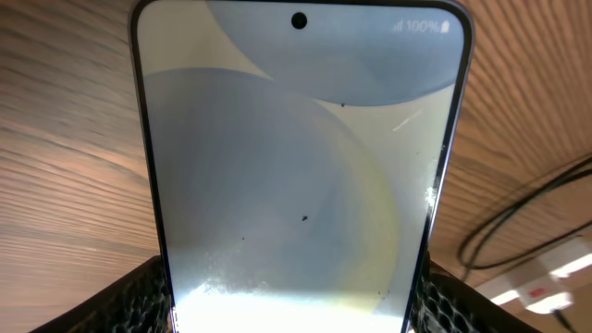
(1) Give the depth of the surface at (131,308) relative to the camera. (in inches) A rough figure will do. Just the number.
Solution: 3
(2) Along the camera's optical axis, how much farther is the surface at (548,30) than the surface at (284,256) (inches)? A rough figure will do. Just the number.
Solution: 2
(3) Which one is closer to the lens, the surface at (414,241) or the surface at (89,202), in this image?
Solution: surface at (414,241)
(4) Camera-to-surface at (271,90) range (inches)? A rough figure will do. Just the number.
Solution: 3
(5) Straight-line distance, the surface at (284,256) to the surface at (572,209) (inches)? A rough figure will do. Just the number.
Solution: 15
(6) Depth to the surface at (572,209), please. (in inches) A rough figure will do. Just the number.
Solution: 13
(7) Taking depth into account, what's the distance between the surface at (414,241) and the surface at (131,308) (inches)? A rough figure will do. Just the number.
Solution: 3
